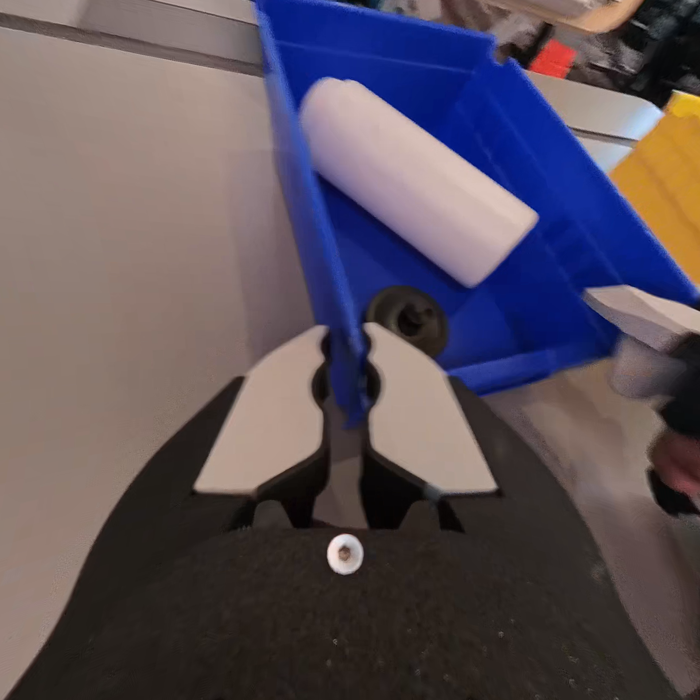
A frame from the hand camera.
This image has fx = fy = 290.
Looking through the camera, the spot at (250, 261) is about 231 millimeters away.
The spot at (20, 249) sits 194 millimeters from the camera.
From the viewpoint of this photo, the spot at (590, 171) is 210 millimeters away.
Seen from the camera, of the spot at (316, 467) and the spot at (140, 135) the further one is the spot at (140, 135).
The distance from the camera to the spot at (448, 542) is 50 millimeters.
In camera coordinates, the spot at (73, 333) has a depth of 181 millimeters.
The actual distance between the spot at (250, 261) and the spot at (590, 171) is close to 257 millimeters.
